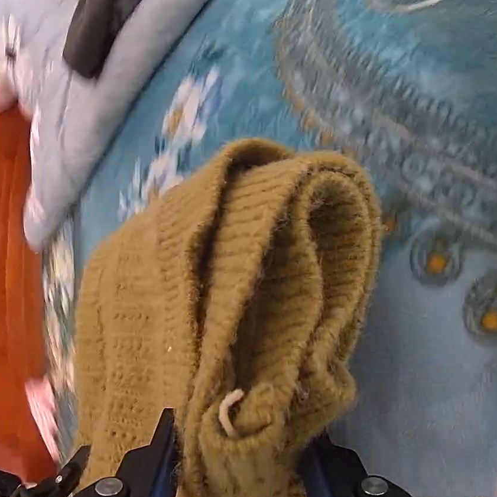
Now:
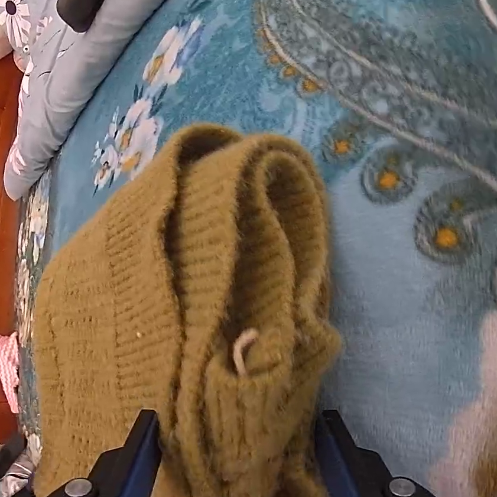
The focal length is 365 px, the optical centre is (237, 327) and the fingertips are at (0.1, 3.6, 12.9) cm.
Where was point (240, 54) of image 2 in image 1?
[270, 113]
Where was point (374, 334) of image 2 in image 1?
[429, 406]
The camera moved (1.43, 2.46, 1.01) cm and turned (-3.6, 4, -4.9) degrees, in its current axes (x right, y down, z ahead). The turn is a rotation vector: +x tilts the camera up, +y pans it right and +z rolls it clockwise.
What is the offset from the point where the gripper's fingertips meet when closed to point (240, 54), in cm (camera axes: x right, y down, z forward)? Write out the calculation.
Same point in image 1: (270, 113)
Lens distortion: too large to triangulate
Depth ≈ 16.4 cm
Right of the camera ≈ 0.2 cm
Down from the camera ≈ -15.4 cm
Offset = (right, down, depth) - fingertips = (0.2, -15.4, 16.4) - (0.1, 3.6, 12.9) = (0.1, -19.0, 3.5) cm
Is that point where the fingertips would close? no
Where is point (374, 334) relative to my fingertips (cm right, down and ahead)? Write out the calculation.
Same point in image 1: (429, 406)
Lens distortion: too large to triangulate
Depth ≈ 11.2 cm
Right of the camera ≈ 4.5 cm
Down from the camera ≈ 0.2 cm
Offset = (right, down, depth) - fingertips = (4.5, 0.2, 11.2) - (0.1, 3.6, 12.9) = (4.4, -3.4, -1.7) cm
Is that point where the fingertips would close? no
